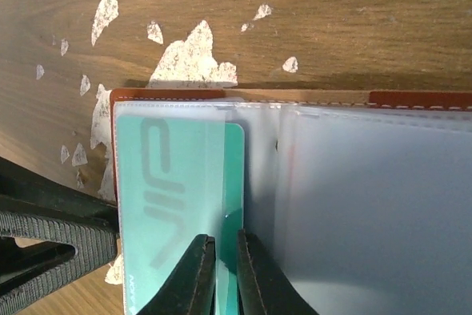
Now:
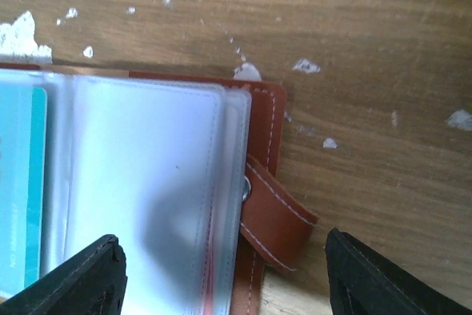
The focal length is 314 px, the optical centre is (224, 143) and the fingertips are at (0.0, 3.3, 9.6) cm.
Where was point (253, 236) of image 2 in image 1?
out of view
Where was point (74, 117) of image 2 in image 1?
[278, 160]
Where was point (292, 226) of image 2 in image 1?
out of view
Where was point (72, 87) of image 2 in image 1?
[272, 120]
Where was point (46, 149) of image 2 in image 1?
[245, 201]
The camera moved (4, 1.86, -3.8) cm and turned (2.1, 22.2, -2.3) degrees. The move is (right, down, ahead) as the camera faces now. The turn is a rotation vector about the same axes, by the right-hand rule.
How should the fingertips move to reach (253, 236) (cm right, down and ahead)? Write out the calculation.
In image 1: out of view, so can't triangulate
Estimated depth: about 10.2 cm
Right of the camera = (x - centre x) * depth / focal length = (253 - 224) * 10.2 / 314 = 0.9 cm
Down from the camera = (y - centre y) * depth / focal length = (236 - 143) * 10.2 / 314 = 3.0 cm
From the fingertips = (right, down, depth) - fingertips = (0.9, 3.0, 10.2) - (0.0, 3.3, 9.6) = (0.9, -0.3, 0.6) cm
Would the fingertips close on that exact spot? maybe
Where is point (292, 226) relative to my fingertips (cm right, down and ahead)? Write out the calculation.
In image 1: out of view, so can't triangulate
Estimated depth: about 9.8 cm
Right of the camera = (x - centre x) * depth / focal length = (292 - 224) * 9.8 / 314 = 2.1 cm
Down from the camera = (y - centre y) * depth / focal length = (226 - 143) * 9.8 / 314 = 2.6 cm
From the fingertips = (right, down, depth) - fingertips = (2.1, 2.6, 9.8) - (0.0, 3.3, 9.6) = (2.1, -0.7, 0.2) cm
Would the fingertips close on that exact spot? maybe
